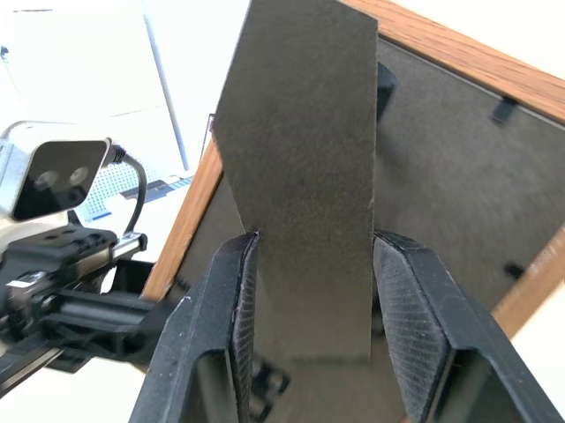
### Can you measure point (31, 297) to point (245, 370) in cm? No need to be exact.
11

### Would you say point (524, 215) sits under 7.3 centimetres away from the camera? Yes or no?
no

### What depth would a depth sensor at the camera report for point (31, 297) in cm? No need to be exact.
13

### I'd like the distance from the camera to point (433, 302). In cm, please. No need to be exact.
6

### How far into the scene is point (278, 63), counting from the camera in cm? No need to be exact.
9

